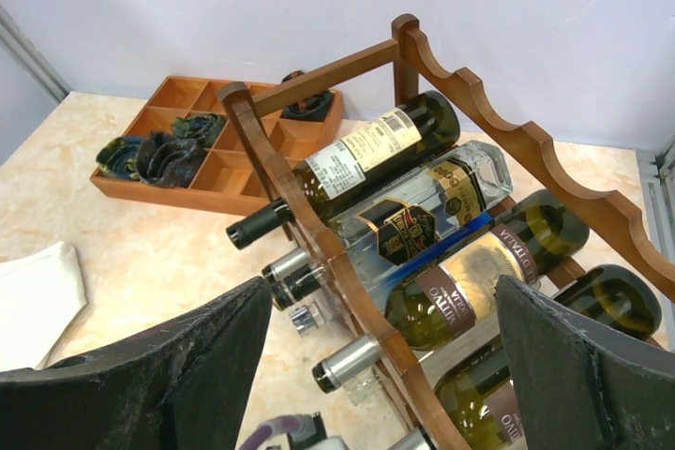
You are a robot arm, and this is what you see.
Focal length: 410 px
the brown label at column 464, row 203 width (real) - 39 mm
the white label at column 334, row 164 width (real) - 45 mm
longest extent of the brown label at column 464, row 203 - 67 mm
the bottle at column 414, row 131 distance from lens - 459 mm
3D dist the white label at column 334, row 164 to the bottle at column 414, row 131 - 98 mm
